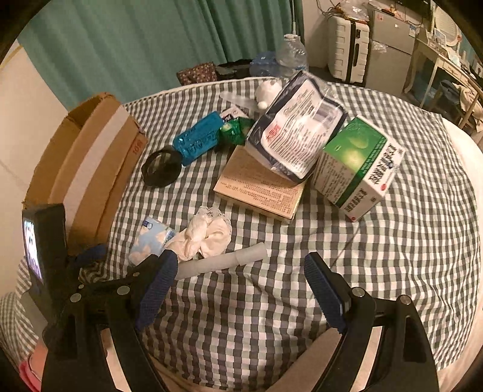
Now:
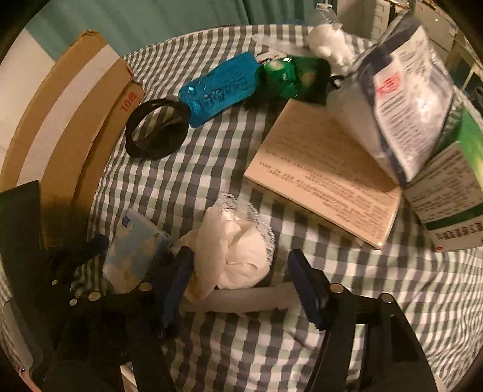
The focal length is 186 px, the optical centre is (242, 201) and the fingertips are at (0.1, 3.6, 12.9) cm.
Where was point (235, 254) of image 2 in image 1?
[211, 237]
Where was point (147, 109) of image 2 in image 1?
[154, 156]
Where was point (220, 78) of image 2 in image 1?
[199, 132]
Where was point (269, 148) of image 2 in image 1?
[225, 174]
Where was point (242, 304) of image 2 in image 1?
[217, 265]
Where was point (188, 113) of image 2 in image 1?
[180, 156]
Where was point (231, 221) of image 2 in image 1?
[208, 218]
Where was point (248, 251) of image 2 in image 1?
[218, 234]
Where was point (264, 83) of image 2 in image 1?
[222, 137]
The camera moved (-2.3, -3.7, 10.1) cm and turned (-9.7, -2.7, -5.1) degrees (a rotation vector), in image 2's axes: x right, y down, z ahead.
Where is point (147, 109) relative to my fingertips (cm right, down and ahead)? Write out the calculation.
In image 1: (154, 156)
Lens distortion: too large to triangulate
Depth: about 13.5 cm
Right of the camera: about -8.5 cm
Down from the camera: about -8.2 cm
Offset = (right, down, depth) - fingertips = (-8.5, -8.2, 13.5) - (0.1, 3.6, 12.9) = (-8.6, -11.8, 0.6) cm
Between the fingers? no
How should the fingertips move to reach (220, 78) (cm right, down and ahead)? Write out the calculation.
In image 1: (199, 132)
Lens distortion: too large to triangulate
Depth: about 15.9 cm
Right of the camera: about -2.2 cm
Down from the camera: about -12.6 cm
Offset = (right, down, depth) - fingertips = (-2.2, -12.6, 15.9) - (0.1, 3.6, 12.9) = (-2.3, -16.2, 3.0) cm
Between the fingers? no
